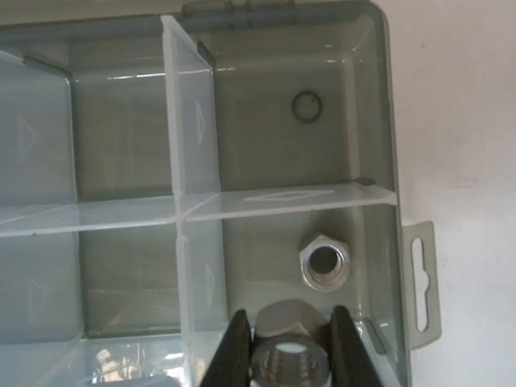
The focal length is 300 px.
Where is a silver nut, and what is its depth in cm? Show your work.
Pixel: (326, 260)
Opposite edges: (325, 235), (325, 291)
Size in the image = 291 − 235 = 56 px
Real size ≈ 2.6 cm
Depth = focal length × real size ÷ size in the image = 300 × 2.6 ÷ 56 = 13.9 cm
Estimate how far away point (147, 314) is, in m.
0.152
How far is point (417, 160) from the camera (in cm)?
15.7
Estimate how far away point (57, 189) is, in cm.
13.8
